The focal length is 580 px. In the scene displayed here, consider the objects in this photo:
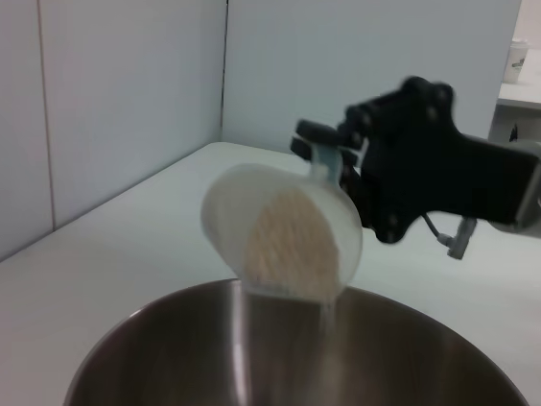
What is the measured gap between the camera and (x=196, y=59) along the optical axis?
820 mm

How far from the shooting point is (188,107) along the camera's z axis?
0.83 meters

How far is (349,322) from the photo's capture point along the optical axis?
37.5 centimetres

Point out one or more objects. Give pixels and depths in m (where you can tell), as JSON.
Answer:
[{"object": "bowl", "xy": [191, 377], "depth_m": 0.360}, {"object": "cup", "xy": [238, 190]}]

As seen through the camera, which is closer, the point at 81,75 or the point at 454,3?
the point at 81,75

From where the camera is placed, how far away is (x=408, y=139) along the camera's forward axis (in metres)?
0.34

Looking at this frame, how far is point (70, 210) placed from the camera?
62.6 centimetres

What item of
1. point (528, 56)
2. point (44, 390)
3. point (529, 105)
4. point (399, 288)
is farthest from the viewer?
point (528, 56)

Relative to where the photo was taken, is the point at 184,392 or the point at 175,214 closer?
the point at 184,392

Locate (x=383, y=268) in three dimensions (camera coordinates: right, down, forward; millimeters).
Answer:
(113, 66, 592)

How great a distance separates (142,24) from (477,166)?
0.47 meters

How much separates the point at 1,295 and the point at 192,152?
0.43 metres

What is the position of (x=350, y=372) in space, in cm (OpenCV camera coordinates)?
(5.1, 10.8, 37.5)

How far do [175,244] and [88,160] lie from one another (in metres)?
0.14

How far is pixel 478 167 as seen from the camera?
341 millimetres

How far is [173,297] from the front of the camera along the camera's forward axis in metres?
0.35

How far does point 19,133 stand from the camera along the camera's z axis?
53.1cm

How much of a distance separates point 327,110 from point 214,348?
0.56 m
